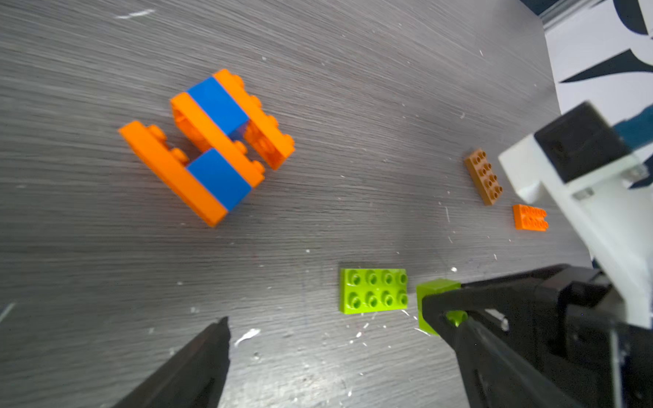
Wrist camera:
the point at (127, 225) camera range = 14.9 centimeters.
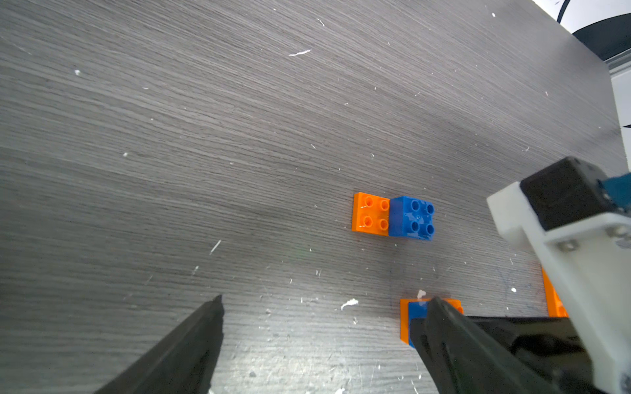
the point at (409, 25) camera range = 27.6 centimeters.
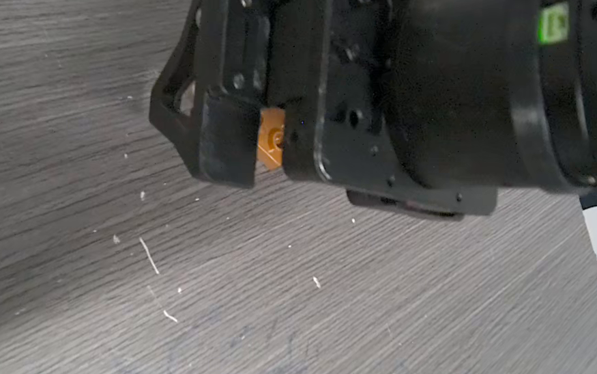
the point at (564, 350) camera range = 38.8 centimeters.
